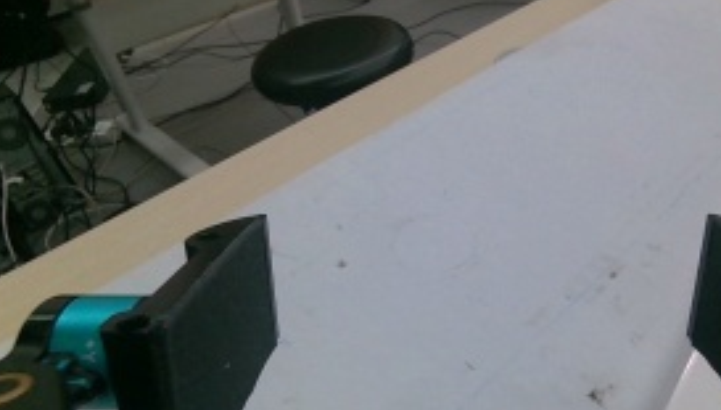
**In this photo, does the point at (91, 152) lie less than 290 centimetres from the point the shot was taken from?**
Yes

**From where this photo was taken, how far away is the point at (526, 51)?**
About 49.8 centimetres

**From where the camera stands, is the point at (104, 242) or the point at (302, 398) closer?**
The point at (302, 398)

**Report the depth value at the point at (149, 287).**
About 34.7 centimetres

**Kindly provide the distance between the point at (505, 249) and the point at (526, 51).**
About 24.8 centimetres

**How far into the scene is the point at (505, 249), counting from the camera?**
About 31.8 centimetres

